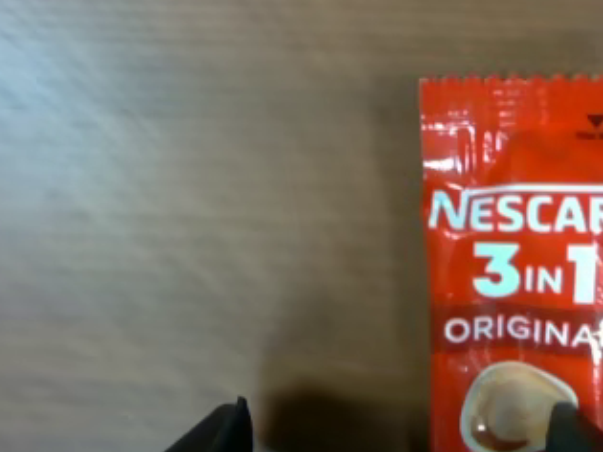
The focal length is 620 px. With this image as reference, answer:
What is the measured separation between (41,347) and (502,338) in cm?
7.4

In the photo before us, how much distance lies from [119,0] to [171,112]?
1.9 centimetres

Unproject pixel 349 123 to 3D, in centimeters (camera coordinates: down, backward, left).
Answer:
(-1.6, -9.6, -0.8)

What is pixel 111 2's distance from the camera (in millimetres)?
100

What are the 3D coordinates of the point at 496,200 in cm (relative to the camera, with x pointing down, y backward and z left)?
(-0.4, -8.3, -2.7)

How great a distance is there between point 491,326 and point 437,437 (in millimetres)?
18

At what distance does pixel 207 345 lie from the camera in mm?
104

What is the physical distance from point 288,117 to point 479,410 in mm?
52

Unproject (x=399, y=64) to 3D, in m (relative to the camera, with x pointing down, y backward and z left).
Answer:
(-0.025, -0.093, -0.015)

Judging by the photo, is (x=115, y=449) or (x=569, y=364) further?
(x=115, y=449)

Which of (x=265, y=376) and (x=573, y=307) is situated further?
(x=265, y=376)

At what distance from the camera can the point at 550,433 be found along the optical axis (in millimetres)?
85

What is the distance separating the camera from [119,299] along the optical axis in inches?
4.17

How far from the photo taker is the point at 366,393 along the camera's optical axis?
10.1 cm

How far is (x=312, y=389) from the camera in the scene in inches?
4.02

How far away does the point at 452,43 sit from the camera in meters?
0.09

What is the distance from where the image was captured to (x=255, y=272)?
101 millimetres

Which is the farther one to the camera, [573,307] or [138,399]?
[138,399]

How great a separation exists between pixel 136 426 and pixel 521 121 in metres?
0.08

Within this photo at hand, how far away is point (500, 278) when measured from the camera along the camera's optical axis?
0.276 ft

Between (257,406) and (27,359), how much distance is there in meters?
0.04
